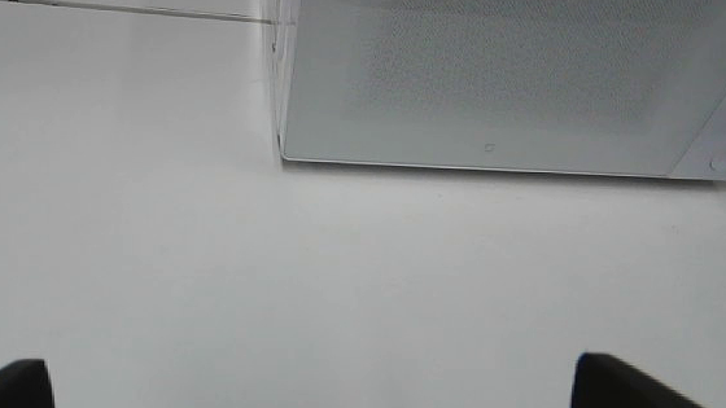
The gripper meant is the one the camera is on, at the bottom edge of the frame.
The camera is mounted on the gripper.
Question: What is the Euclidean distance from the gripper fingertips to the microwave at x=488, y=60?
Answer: 41.4 cm

